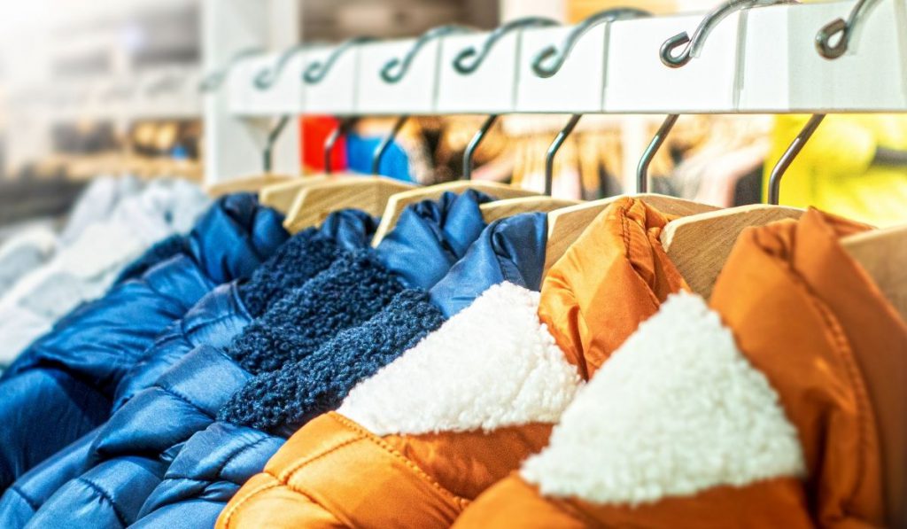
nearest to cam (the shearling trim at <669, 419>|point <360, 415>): The shearling trim at <669, 419>.
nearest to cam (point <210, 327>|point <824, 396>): Point <824, 396>.
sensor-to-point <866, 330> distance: 33.6 inches.
